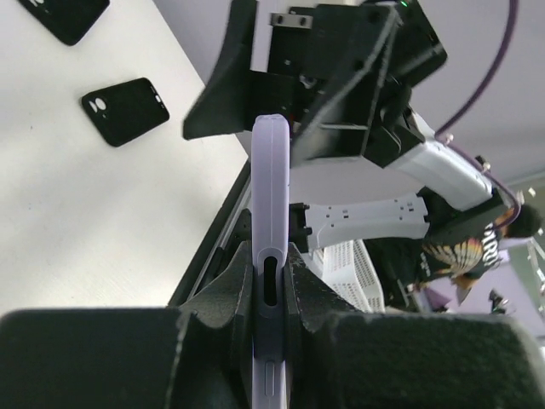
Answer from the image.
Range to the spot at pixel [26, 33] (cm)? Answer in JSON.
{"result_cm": 38.1}

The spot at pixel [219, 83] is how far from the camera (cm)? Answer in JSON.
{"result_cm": 23.5}

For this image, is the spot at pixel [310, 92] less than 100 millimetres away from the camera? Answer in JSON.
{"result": false}

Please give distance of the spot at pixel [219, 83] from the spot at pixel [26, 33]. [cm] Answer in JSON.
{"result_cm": 30.7}

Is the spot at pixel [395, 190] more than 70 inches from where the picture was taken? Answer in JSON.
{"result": false}

